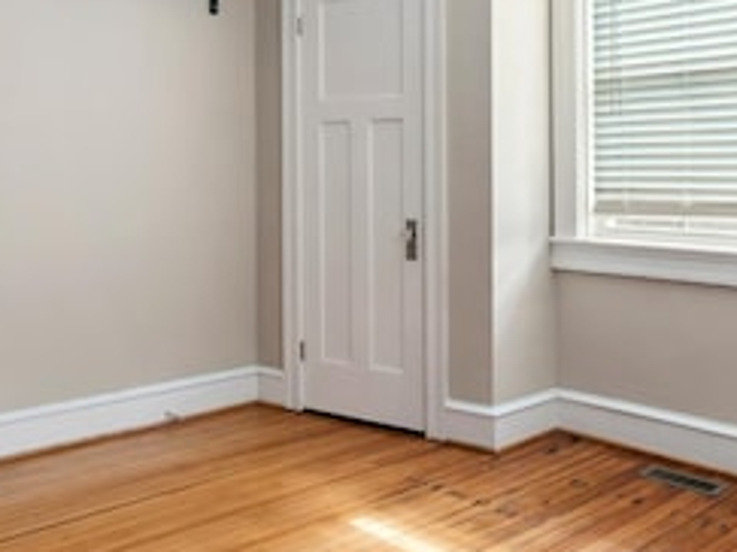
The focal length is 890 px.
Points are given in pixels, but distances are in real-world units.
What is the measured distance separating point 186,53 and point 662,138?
228 cm

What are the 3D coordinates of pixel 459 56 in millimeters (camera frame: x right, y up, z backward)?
(400, 990, -3915)

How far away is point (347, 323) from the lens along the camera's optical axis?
4.41 m

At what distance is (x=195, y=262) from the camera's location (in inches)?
176

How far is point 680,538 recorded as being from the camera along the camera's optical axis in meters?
3.11

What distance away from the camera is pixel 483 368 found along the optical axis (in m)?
3.97

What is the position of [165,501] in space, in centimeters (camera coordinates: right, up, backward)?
(-76, -82, -339)

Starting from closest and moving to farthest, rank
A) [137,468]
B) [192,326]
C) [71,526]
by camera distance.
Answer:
[71,526] < [137,468] < [192,326]

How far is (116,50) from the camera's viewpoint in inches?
158

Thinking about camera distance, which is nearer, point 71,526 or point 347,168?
point 71,526

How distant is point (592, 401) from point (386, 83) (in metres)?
1.73

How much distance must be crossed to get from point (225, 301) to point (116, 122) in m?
1.10

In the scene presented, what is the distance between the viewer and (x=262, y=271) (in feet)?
15.5

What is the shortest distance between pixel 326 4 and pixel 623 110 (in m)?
1.52

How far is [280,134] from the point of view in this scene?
14.9ft

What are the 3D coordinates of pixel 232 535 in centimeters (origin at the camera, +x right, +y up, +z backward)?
(-47, -86, -311)

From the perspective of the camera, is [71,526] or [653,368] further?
[653,368]

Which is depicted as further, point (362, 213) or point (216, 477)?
point (362, 213)

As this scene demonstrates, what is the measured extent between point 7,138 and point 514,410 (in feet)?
8.15

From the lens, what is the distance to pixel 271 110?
4.57 meters

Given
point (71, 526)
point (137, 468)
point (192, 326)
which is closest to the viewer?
point (71, 526)

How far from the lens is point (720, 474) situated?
3.70 metres

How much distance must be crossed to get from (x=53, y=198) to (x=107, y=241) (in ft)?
1.11
